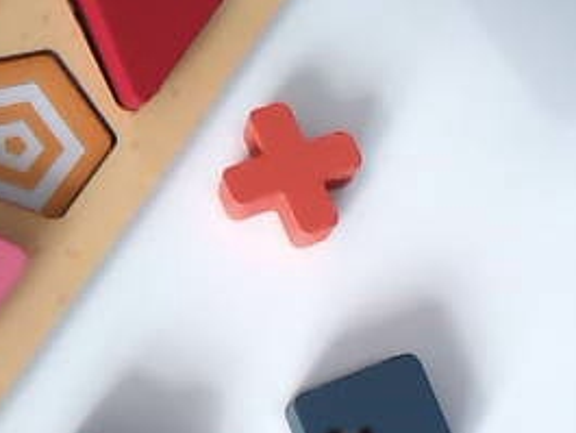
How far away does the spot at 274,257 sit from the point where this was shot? around 0.26 meters
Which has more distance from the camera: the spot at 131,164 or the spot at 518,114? the spot at 518,114
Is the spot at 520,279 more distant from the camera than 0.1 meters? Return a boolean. true
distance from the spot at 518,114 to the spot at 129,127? around 0.12 meters
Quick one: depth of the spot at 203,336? around 0.25 meters
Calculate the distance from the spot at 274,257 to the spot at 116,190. around 0.04 meters
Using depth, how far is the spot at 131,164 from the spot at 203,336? around 0.05 meters
